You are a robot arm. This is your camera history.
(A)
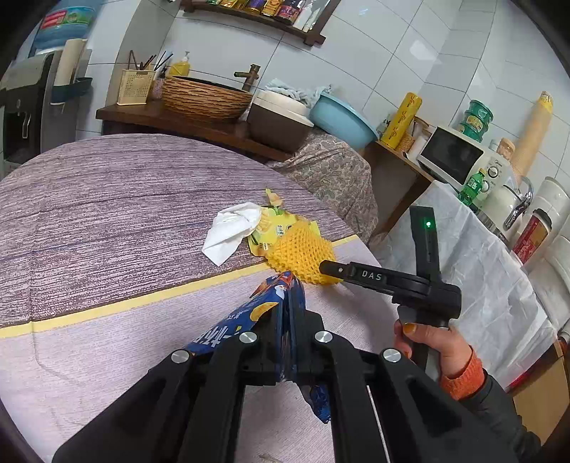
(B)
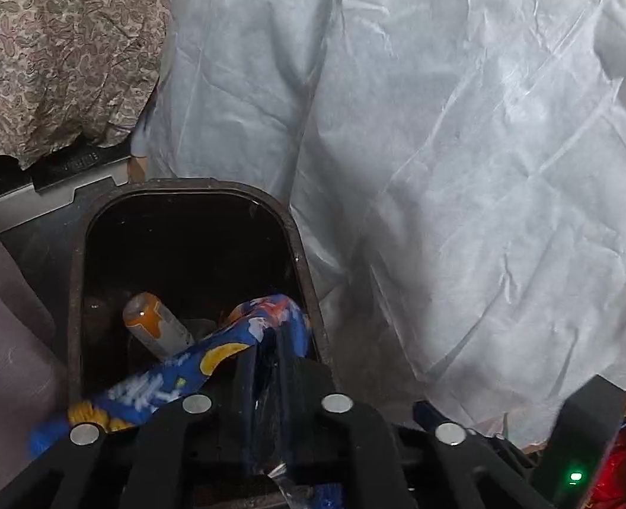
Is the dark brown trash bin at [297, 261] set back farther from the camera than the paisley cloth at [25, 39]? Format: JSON {"result": false}
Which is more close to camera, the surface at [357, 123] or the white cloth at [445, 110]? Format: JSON {"result": "white cloth at [445, 110]"}
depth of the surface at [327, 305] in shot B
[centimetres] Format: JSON {"result_cm": 46.3}
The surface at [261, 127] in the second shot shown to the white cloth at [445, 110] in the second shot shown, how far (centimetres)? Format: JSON {"result_cm": 23.7}
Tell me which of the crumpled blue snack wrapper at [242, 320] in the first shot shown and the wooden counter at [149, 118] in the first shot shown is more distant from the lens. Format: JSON {"result": "wooden counter"}
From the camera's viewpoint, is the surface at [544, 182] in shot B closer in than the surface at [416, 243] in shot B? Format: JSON {"result": true}
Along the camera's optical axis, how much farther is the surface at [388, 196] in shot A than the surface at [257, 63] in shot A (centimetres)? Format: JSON {"result_cm": 31.0}
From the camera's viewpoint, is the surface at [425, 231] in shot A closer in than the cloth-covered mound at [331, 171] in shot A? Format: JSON {"result": true}
